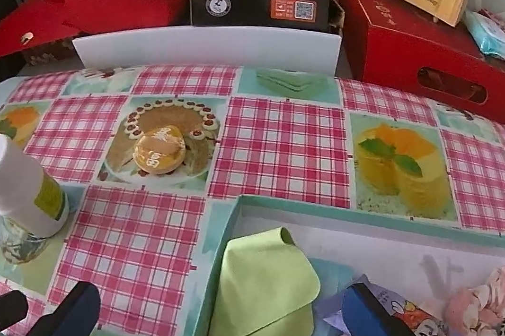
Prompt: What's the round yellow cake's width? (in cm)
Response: About 5.0 cm.

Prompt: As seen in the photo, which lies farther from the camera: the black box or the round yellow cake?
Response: The black box.

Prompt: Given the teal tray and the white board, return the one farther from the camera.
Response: The white board.

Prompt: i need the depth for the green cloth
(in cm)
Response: About 17.2 cm.

